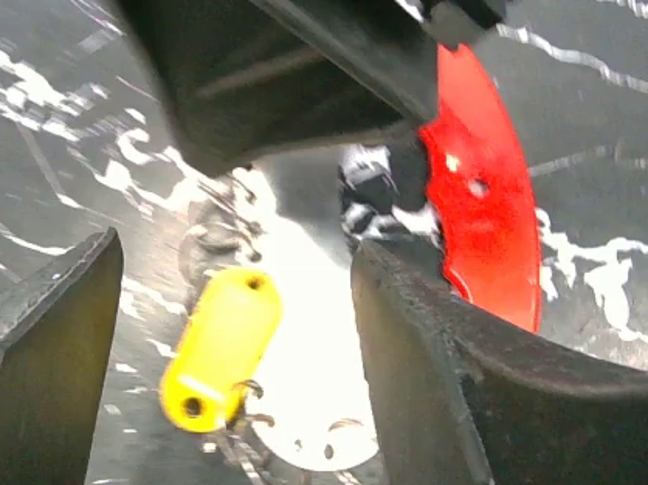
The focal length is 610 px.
Q: Could you estimate how far the yellow key is from the fingertips of the gripper?
A: 33 millimetres
